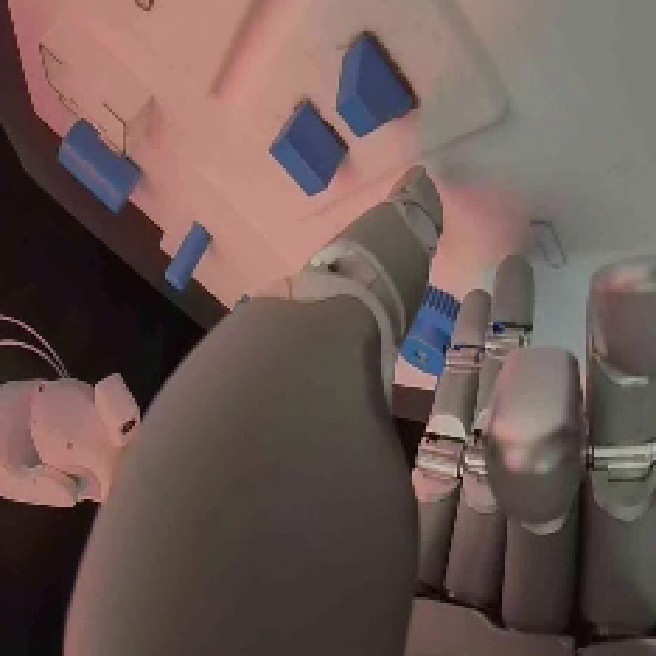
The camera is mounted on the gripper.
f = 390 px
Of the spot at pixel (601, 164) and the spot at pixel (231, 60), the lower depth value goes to the spot at pixel (601, 164).
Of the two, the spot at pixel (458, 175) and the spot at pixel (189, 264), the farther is the spot at pixel (189, 264).
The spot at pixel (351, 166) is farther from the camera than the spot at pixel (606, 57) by 0.072 m.
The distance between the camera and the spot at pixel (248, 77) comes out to 0.140 m.
